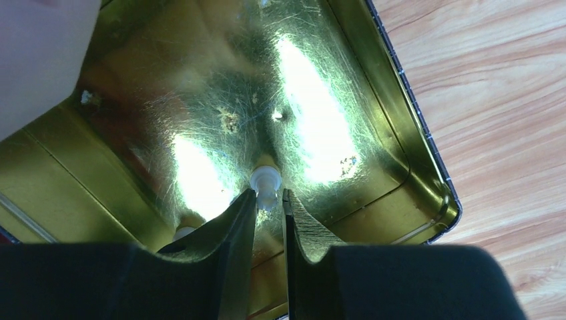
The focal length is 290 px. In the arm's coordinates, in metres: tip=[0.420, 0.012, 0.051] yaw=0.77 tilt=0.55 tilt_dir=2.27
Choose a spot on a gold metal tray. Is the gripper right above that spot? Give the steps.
Gold metal tray: at (230, 86)
Going straight down, the gripper lands at: (268, 183)
Offset right in the picture ≈ -0.020 m
Offset up in the picture ≈ 0.054 m
Picture right, in the arm's axes = (cos(yaw), sin(yaw)) = (cos(0.77), sin(0.77)) = (0.718, 0.696)
Picture up, in the arm's axes = (-sin(yaw), cos(yaw)) = (-0.696, 0.718)
Move = offset right · picture right + offset up · picture up = -0.020 · (0.718, 0.696) + 0.054 · (-0.696, 0.718) = (-0.052, 0.025) m
New position = tip + move = (0.420, 0.012) + (-0.052, 0.025) = (0.368, 0.037) m
Distance to move = √((-0.052)² + 0.025²) = 0.058 m
Lined up (within 0.02 m)? 0.058 ≥ 0.02, so no
